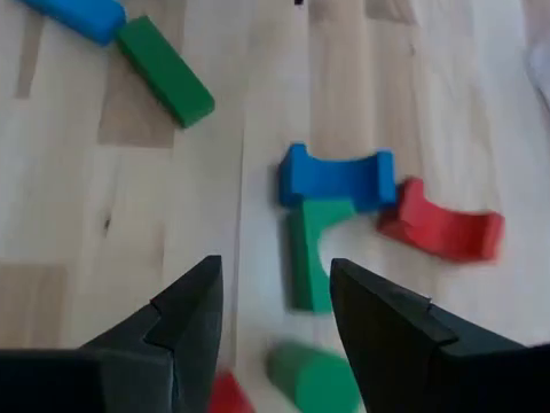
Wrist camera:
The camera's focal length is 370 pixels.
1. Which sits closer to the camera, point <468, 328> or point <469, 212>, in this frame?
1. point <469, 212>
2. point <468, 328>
2.
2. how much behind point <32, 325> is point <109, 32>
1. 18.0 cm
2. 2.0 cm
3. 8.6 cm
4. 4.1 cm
4.
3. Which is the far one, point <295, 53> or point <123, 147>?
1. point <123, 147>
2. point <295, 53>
2.
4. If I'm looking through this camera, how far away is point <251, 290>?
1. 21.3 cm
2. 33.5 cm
1.
